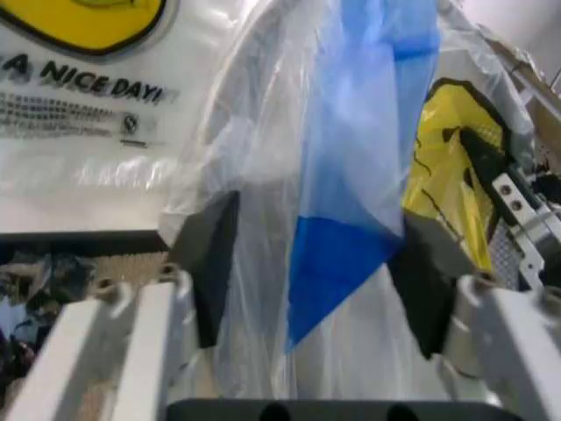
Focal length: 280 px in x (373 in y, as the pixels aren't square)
Give the depth of pixel x=504, y=193 relative to the camera. [centimetres]
Answer:
20.2
Give the depth of pixel x=523, y=78 relative to the camera. [centimetres]
Answer:
149.9
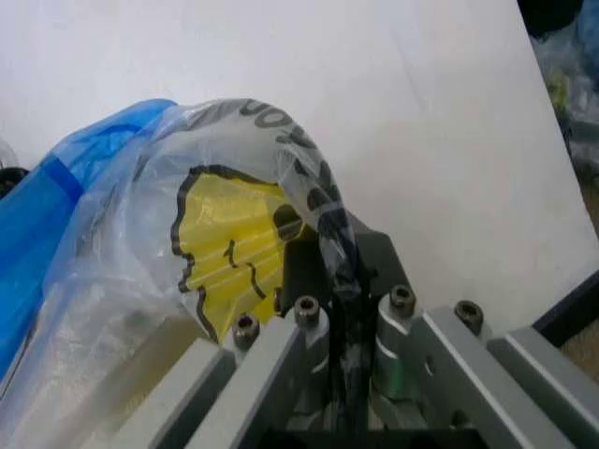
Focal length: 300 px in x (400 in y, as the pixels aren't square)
Give the depth of pixel x=315, y=247 relative to the camera. [centimetres]
Answer:
11.3
Give the depth of pixel x=392, y=227 relative to the camera. [centimetres]
Answer:
35.7
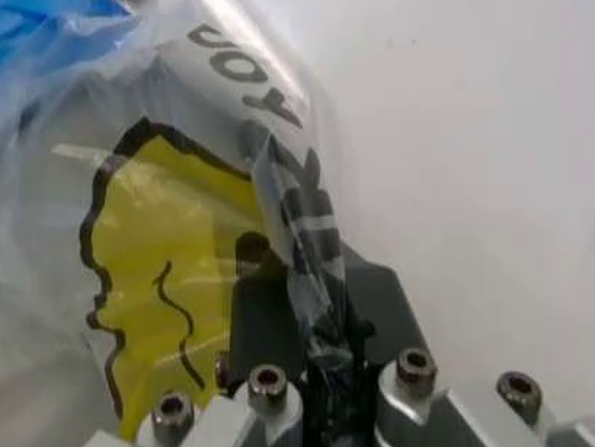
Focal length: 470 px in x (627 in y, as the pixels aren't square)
Give the depth of pixel x=232, y=194 relative to the camera. [centimetres]
Answer:
11.9
Give the depth of pixel x=281, y=9 relative to the camera. [centimetres]
Answer:
37.0
